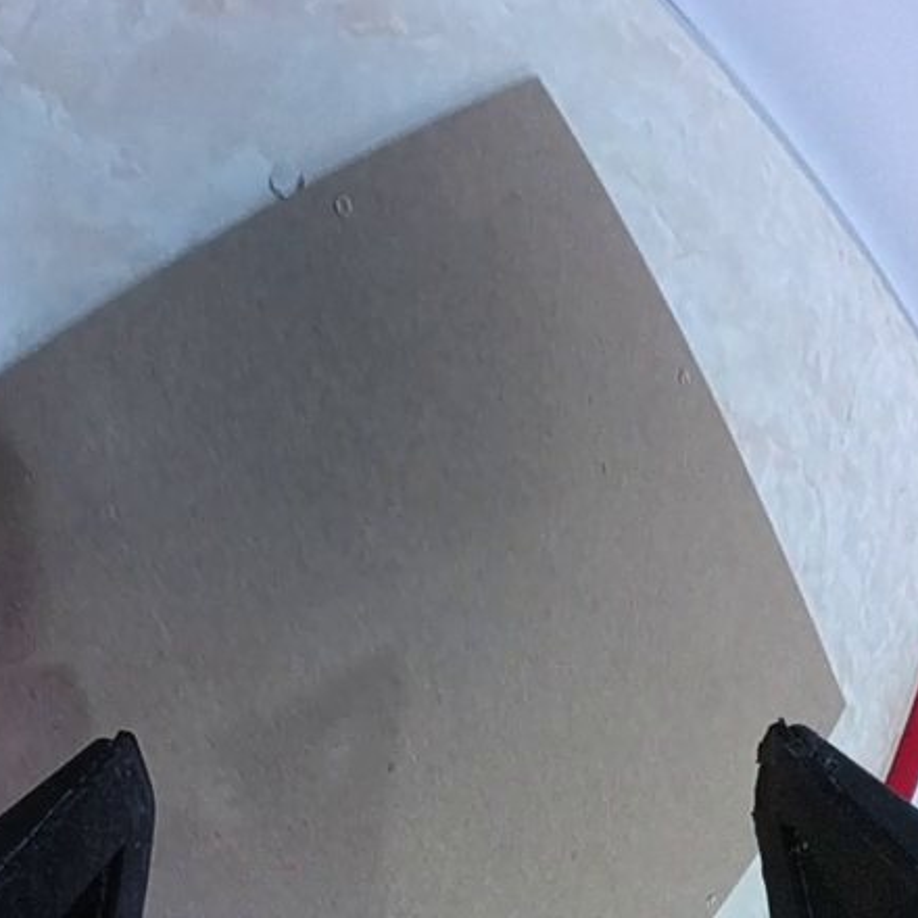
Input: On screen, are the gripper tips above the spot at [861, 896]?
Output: yes
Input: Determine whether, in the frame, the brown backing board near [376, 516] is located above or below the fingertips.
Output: above
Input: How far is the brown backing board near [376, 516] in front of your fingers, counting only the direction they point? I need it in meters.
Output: 0.093 m
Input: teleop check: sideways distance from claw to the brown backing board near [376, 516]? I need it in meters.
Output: 0.017 m to the left
